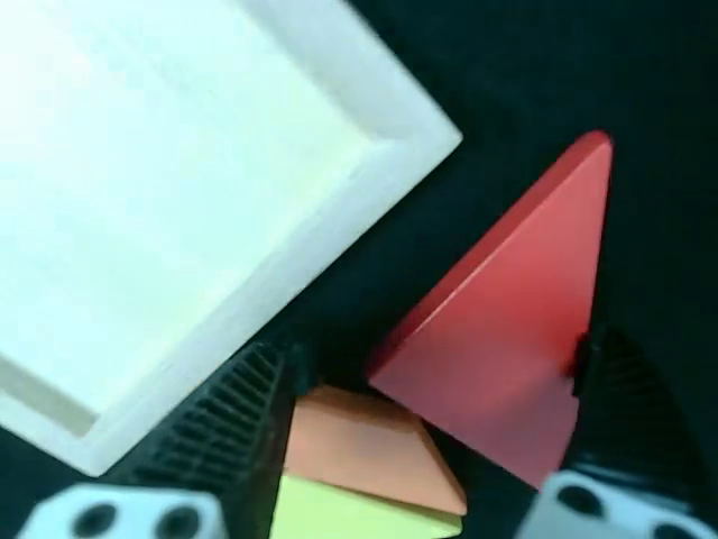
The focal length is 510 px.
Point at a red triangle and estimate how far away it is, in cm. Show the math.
Position in the image: (506, 336)
Opposite edges: (452, 434), (607, 184)
Size in pixels = sqrt((607 - 452)^2 + (434 - 184)^2) = 294 px
True size ≈ 7.1 cm
Distance from the camera = focal length * true size / size in pixels = 510 * 7.1 / 294 = 12.3 cm
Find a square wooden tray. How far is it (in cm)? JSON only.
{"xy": [369, 190], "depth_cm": 10.2}
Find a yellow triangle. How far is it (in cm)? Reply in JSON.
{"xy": [336, 511], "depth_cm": 13.7}
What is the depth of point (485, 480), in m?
0.142
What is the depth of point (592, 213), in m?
0.106
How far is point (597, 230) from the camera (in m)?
0.108
